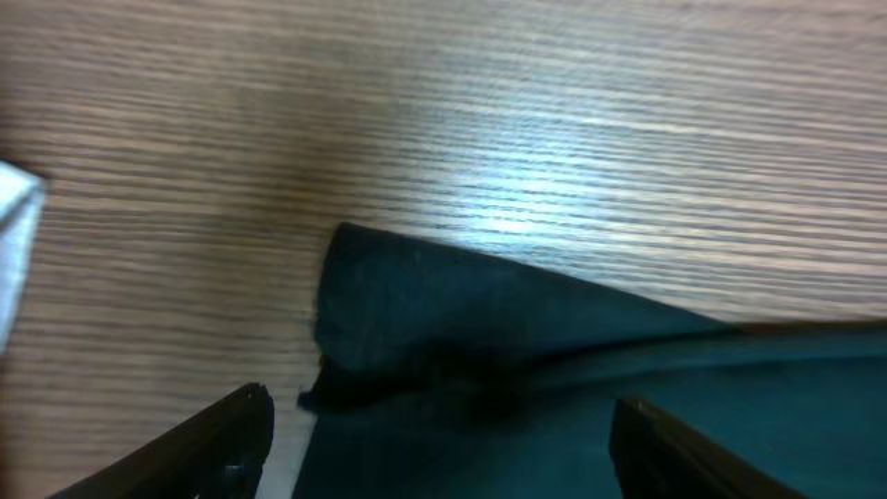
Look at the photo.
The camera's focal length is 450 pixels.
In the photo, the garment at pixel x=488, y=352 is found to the right of the gripper.
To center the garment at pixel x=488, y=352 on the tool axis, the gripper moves 1.5cm right and 2.4cm down.
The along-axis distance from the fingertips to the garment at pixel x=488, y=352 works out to 4.9cm.
